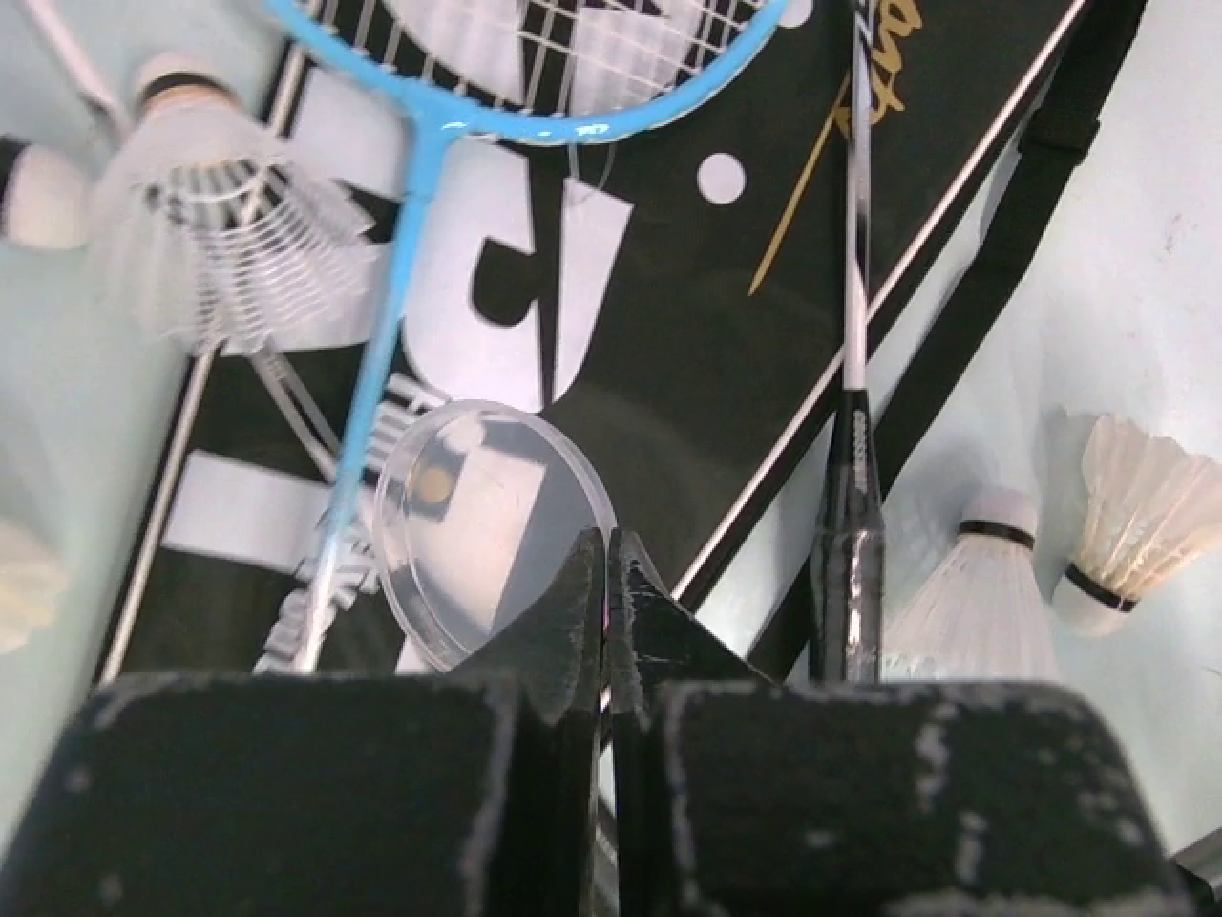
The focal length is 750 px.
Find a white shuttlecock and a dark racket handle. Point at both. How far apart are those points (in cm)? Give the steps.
White shuttlecock: pixel (226, 243), depth ≈ 21.0 cm
Dark racket handle: pixel (846, 558), depth ≈ 25.5 cm
Offset across the image ≈ 21.2 cm
Depth offset = 25.5 - 21.0 = 4.5 cm
Total distance = sqrt(offset across the image^2 + depth offset^2) = sqrt(21.2^2 + 4.5^2) = 21.7 cm
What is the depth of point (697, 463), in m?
0.253
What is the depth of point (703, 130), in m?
0.241
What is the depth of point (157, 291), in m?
0.215
